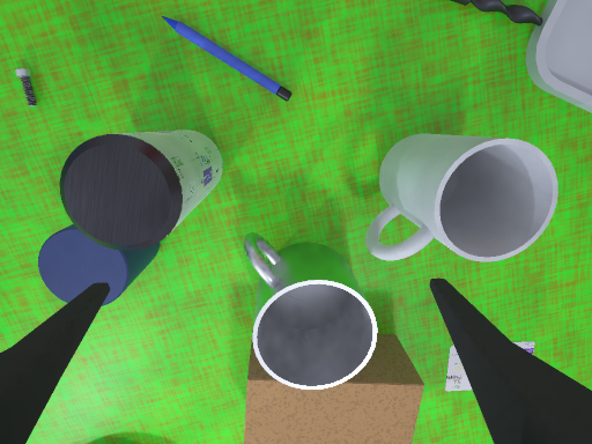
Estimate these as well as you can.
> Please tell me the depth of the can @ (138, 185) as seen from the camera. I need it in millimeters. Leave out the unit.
151
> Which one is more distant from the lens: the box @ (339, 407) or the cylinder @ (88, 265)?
box
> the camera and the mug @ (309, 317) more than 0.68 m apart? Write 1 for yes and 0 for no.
0
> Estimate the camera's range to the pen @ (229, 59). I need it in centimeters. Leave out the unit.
25.4
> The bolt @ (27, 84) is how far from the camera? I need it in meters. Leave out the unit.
0.253
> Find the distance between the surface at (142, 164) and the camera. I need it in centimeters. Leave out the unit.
14.9
